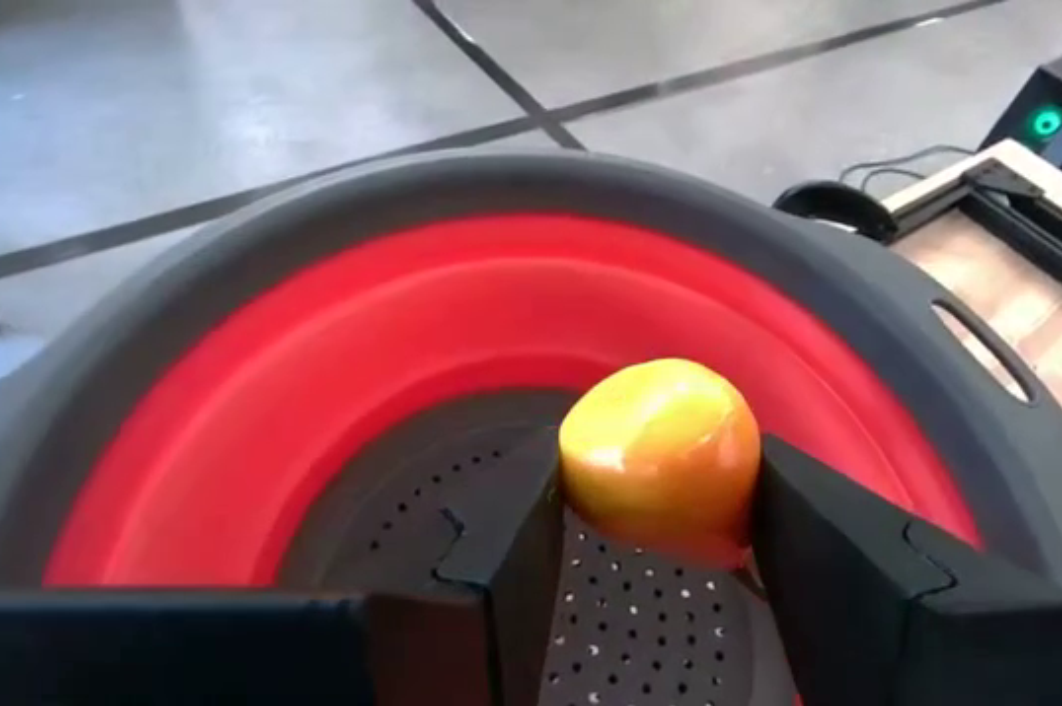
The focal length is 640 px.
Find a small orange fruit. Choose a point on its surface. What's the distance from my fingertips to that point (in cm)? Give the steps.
Where the fingertips would meet: pixel (657, 473), depth ≈ 11.0 cm
Small orange fruit: pixel (662, 452), depth ≈ 8.6 cm
Forward = object depth − fingertip depth = 8.6 − 11.0 = -2.4 cm
Right of the fingertips ≈ -0.2 cm
Down from the fingertips ≈ -0.7 cm
Straight-line distance = √(forward² + right² + down²) = √((-2.4)² + (-0.2)² + (-0.7)²) = 2.5 cm
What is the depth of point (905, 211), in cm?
53.6
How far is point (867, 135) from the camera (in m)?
2.238
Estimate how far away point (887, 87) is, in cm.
246.3
